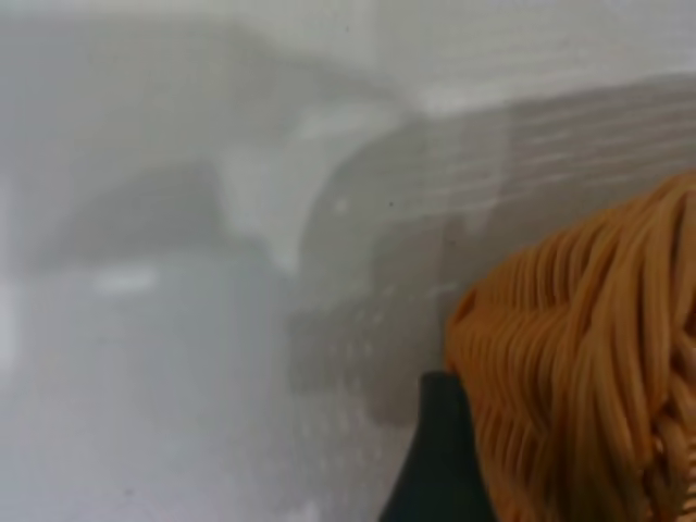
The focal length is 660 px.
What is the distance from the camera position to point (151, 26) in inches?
5.77

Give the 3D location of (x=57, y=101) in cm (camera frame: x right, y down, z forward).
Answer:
(-6.3, -3.5, 14.1)

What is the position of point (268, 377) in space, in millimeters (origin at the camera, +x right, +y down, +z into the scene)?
(-22, 28, 169)

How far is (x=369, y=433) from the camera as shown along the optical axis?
18.4 centimetres

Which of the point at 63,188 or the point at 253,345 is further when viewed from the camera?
the point at 253,345

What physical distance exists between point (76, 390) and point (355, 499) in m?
0.080

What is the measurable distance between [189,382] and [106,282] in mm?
31

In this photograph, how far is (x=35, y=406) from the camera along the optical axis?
0.148 meters

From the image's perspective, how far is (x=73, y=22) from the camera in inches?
5.52

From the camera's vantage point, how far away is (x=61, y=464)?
15.2cm

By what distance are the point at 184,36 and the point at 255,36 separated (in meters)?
0.016

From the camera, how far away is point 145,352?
156mm

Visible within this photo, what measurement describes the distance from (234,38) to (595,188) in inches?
4.14

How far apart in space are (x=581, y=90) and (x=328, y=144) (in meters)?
0.074

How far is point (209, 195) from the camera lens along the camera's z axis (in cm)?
15.7

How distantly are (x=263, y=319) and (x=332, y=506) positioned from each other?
0.057m

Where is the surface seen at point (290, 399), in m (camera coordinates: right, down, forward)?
(-0.017, 0.034, 0.173)

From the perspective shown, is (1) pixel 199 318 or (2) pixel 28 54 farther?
(1) pixel 199 318

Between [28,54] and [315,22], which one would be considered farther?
[315,22]

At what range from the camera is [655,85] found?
7.63 inches

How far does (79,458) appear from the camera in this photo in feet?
0.503
